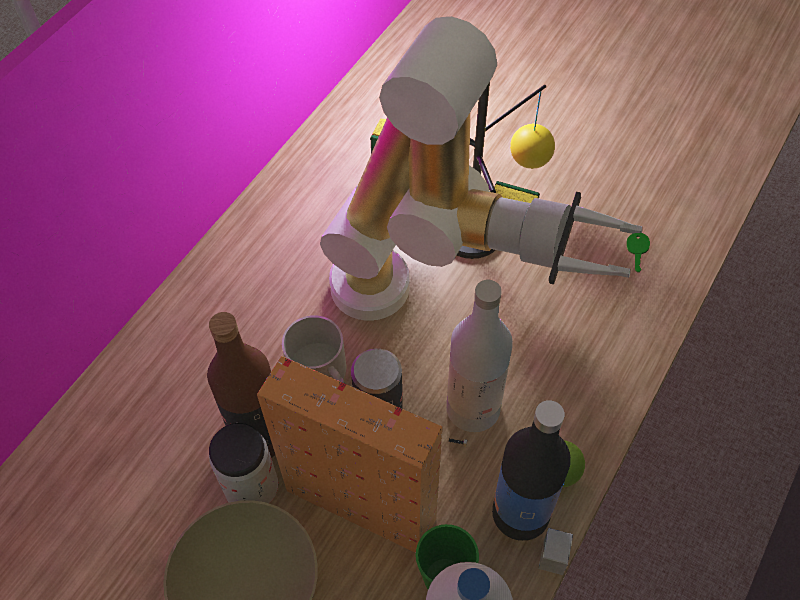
- Which is at a greater distance from the camera, the ball @ column 532, row 146 or the bottle @ column 479, row 362?
- the ball
- From where this photo was taken, how far away is the key @ column 638, row 247? (in meters)
- about 1.1 m
- Please determine how far apart the ball @ column 532, row 146 and the mug @ column 316, row 345 are. (in meters)
- about 0.4 m
- Estimate depth: the mug @ column 316, row 345. (in meters)
- about 1.4 m
